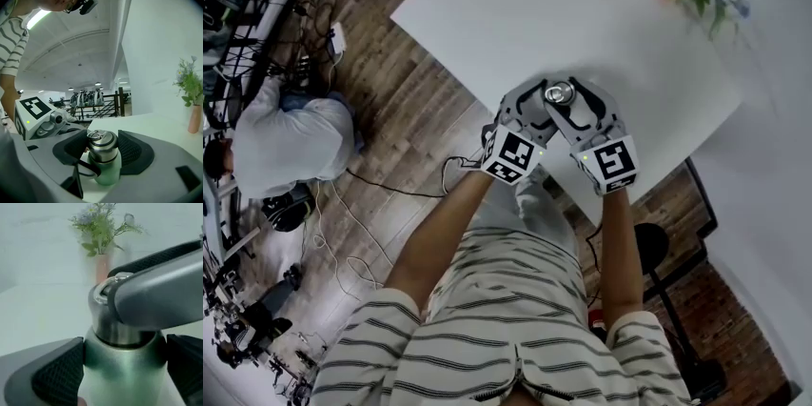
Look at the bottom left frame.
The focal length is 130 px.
The 3D distance between the bottle located at <118, 388> and pixel <60, 369> comes to 5.5 cm.
In this image, the depth of the bottle located at <118, 388> is roughly 11.1 cm.
Pixel <135, 389> lies at roughly 10.9 cm from the camera.
The camera sees pixel <60, 369> at a depth of 8.8 cm.
The estimated depth of pixel <49, 246> from the camera is 50.5 cm.
As the crow flies, pixel <185, 215> to pixel <75, 301> is 57.1 cm.
In terms of distance to the camera, between pixel <75, 301> and pixel <9, 286> the larger belongs to pixel <9, 286>.
Pixel <75, 298> appears at a camera distance of 44.4 cm.
